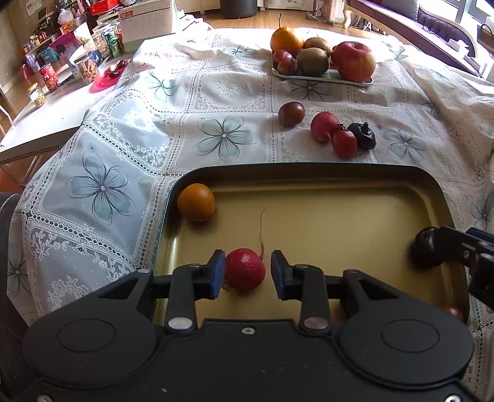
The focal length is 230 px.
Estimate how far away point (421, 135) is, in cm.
28.2
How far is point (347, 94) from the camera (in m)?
0.335
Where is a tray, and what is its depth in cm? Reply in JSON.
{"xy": [335, 218], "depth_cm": 22.9}
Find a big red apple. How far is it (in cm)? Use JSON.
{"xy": [354, 60], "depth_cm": 29.2}
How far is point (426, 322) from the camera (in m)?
0.048
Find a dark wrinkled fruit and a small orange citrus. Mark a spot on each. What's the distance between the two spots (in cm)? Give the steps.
Dark wrinkled fruit: at (366, 137), depth ≈ 25.8 cm
Small orange citrus: at (196, 204), depth ≈ 21.7 cm
Offset in the image plane ≈ 21.6 cm
Depth offset = 25.8 - 21.7 = 4.1 cm
Total distance = sqrt(offset in the image plane^2 + depth offset^2) = sqrt(21.6^2 + 4.1^2) = 22.0 cm
